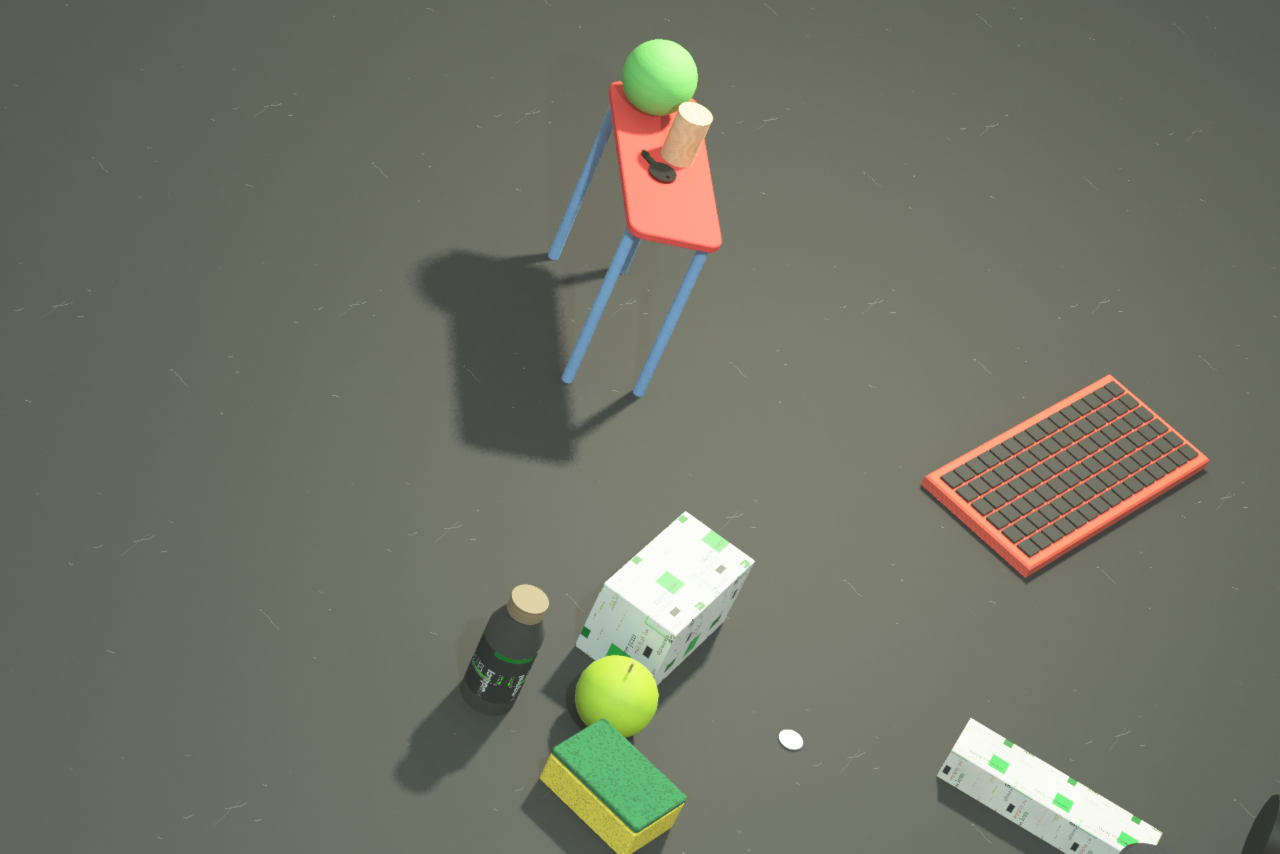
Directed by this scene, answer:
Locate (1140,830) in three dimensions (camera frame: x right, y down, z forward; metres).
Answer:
(0.409, 0.330, 2.637)

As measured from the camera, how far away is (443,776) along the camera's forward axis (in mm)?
2473

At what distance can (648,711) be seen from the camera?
99.76 inches

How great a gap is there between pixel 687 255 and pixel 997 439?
1.120 feet

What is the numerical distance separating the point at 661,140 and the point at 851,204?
419 millimetres

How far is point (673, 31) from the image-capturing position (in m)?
3.32

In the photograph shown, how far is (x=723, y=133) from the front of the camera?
10.559 ft

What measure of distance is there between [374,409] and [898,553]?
0.48 metres

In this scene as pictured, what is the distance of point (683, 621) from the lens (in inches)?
101.32

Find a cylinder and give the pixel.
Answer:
(686,134)

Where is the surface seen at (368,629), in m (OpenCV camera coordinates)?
(-0.215, 0.161, 2.559)

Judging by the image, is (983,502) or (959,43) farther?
(959,43)

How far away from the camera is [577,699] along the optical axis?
2540mm

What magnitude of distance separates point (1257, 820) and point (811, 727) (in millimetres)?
368

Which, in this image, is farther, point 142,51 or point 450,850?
point 142,51

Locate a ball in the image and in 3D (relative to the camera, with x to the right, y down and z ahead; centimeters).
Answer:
(659, 77), at (1.7, -30.4, 280.7)

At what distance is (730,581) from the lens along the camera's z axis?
2.63m

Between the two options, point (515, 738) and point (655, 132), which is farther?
point (655, 132)

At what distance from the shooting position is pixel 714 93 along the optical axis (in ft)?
10.71
